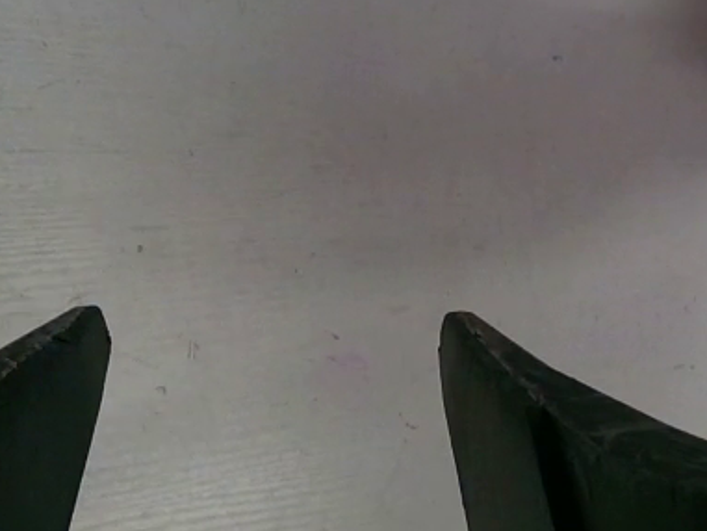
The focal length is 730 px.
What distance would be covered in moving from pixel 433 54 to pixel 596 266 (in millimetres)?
151

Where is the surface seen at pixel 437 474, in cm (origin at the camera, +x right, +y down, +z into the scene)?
(3.8, 9.7, 34.6)

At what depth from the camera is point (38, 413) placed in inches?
4.38

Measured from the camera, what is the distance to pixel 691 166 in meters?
0.476

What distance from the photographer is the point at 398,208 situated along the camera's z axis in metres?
0.350

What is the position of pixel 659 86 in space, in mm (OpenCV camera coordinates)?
(192, -113, 469)

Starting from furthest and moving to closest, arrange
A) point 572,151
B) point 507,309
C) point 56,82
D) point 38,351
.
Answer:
point 572,151
point 507,309
point 56,82
point 38,351

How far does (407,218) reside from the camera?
13.87 inches

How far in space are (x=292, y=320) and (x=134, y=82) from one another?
0.119 m

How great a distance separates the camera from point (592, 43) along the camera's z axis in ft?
1.443

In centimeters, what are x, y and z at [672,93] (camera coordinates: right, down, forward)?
(20.2, -10.9, 47.5)

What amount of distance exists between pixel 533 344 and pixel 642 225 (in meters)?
0.117

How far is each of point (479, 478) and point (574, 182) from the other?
32.5cm

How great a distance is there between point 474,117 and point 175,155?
0.541ft

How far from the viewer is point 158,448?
278mm

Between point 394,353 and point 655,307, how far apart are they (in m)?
0.189

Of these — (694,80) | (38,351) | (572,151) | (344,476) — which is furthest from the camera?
(694,80)

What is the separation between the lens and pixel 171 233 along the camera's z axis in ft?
0.950

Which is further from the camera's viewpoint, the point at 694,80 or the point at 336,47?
the point at 694,80

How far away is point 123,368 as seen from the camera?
27.4cm

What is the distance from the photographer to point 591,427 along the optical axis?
0.088 m

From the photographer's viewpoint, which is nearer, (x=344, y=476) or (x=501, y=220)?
(x=344, y=476)

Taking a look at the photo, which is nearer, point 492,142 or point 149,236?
point 149,236
